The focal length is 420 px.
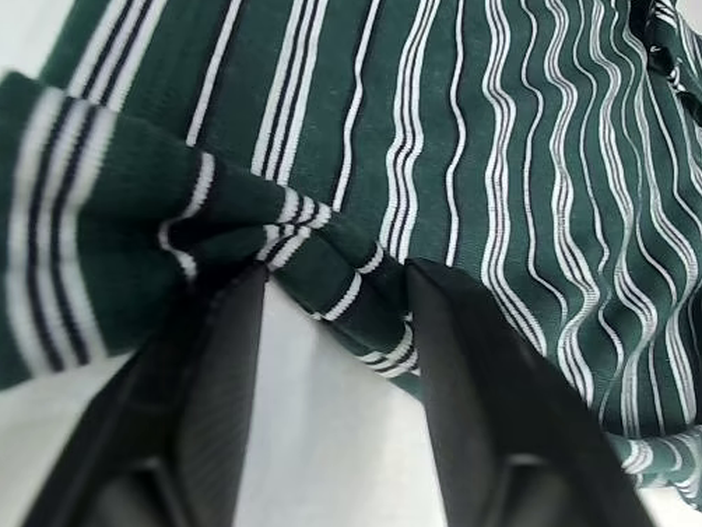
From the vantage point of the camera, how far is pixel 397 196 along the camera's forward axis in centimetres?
12.9

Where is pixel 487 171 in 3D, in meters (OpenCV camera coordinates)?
(0.048, -0.033, 0.155)

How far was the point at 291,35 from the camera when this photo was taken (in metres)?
0.120

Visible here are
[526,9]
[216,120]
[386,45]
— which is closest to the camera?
[216,120]

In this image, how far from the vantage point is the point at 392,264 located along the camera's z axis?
110 millimetres

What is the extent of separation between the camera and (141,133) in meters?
0.070

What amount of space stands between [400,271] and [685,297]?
6.77 inches

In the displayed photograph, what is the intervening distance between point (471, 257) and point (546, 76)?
0.346 feet

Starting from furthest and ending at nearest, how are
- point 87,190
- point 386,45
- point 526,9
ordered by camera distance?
point 526,9 → point 386,45 → point 87,190

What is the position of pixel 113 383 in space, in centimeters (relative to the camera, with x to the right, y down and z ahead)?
(-3.4, 1.7, 5.9)

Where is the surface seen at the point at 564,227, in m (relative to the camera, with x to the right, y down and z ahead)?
(0.082, -0.014, 0.169)

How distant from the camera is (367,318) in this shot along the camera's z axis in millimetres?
103

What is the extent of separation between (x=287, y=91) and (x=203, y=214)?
0.053 m

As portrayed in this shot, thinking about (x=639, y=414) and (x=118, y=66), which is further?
(x=639, y=414)

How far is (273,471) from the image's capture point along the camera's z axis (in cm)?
9.8

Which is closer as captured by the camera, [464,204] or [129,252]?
[129,252]

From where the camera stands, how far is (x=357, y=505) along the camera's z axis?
108mm

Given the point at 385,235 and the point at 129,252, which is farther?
the point at 385,235

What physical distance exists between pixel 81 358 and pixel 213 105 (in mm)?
63

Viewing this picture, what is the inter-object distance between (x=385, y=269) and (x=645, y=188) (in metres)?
0.177

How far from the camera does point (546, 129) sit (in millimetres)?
180

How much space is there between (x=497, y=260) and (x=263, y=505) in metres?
0.102

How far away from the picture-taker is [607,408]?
158mm
